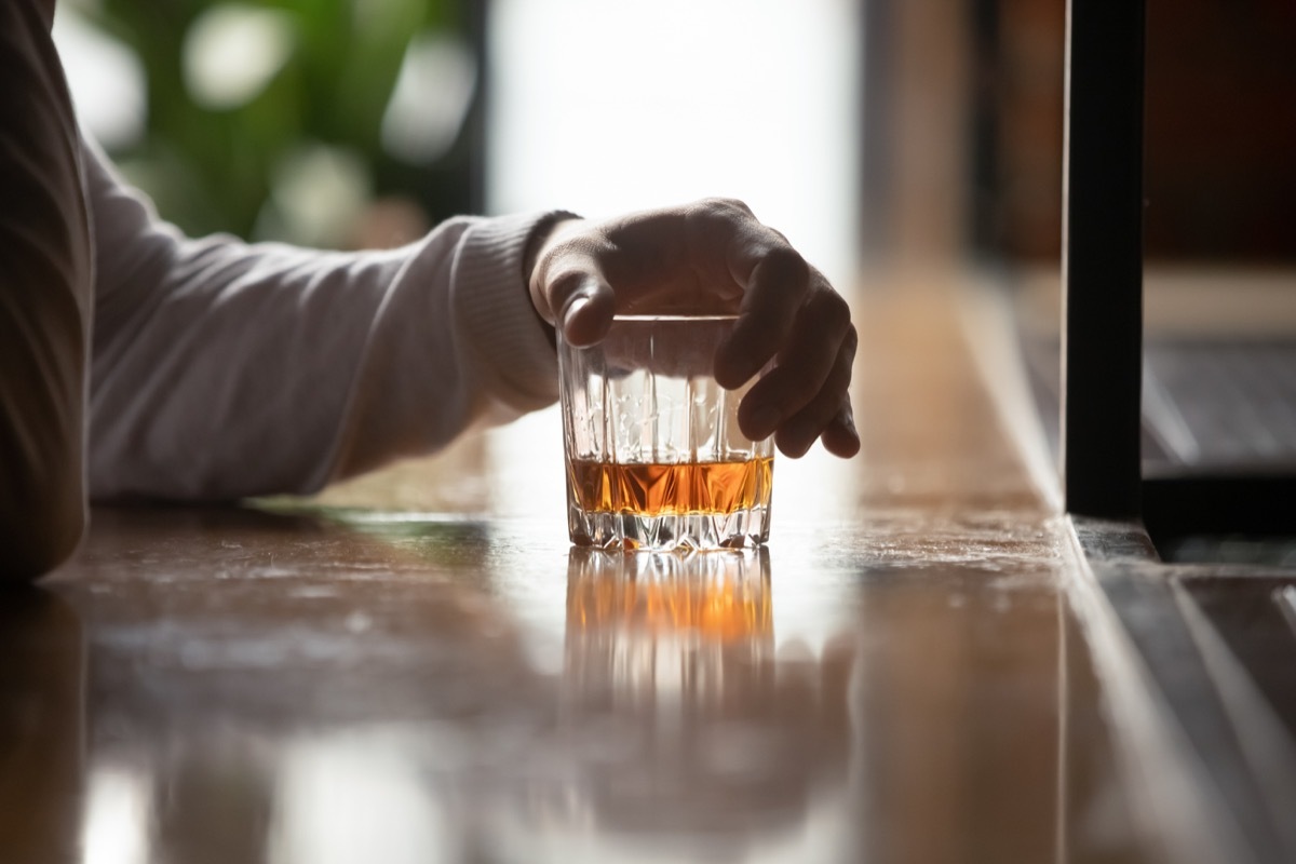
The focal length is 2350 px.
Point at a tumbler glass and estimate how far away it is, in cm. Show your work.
Pixel: (660, 442)
Edges: (616, 318), (699, 548)
Size in the image = √((699 − 616)² + (548 − 318)²) = 245 px
True size ≈ 9.6 cm
Distance from the camera = focal length × true size ÷ size in the image = 2350 × 9.6 ÷ 245 = 92.1 cm
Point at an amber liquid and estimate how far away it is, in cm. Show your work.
Pixel: (672, 487)
Edges: (572, 487), (767, 485)
Size in the image = √((767 − 572)² + (487 − 485)²) = 195 px
True size ≈ 7.7 cm
Distance from the camera = focal length × true size ÷ size in the image = 2350 × 7.7 ÷ 195 = 92.8 cm
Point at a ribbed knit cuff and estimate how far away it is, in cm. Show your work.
Pixel: (505, 311)
Edges: (485, 220), (529, 409)
Size in the image = √((529 − 485)² + (409 − 220)²) = 194 px
True size ≈ 8.8 cm
Distance from the camera = focal length × true size ÷ size in the image = 2350 × 8.8 ÷ 194 = 106.6 cm
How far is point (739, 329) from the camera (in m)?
0.89
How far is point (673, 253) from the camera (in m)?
0.97
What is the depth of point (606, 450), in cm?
92.1
